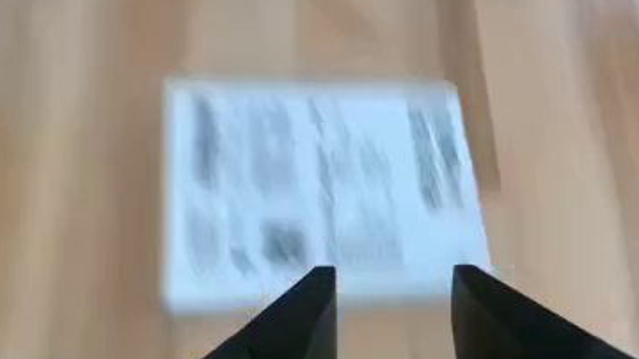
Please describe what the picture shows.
The picture is a blurry view of a white, roughly rectangular item with dark printed markings on a light wooden surface, with two black gripper fingers at the lower edge.
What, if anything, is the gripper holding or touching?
The gripper does not appear to be holding anything.
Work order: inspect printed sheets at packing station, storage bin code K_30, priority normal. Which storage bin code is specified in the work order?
K_30
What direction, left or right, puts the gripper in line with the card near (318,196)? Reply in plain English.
The card near (318,196) lies to the gripper's left.
